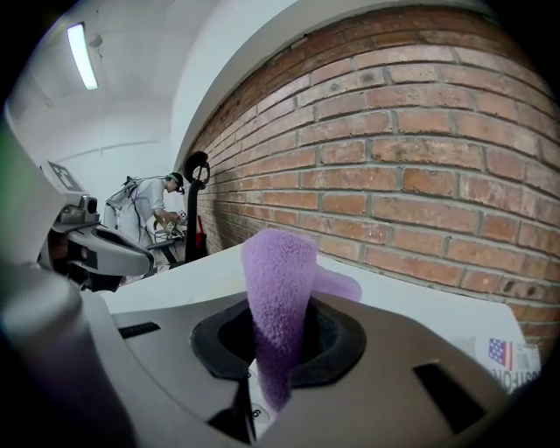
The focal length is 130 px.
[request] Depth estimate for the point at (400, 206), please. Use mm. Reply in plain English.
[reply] The depth is 211 mm.
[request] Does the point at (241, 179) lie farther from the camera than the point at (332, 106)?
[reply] yes
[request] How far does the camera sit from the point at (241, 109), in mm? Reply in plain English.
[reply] Roughly 482 mm from the viewpoint.
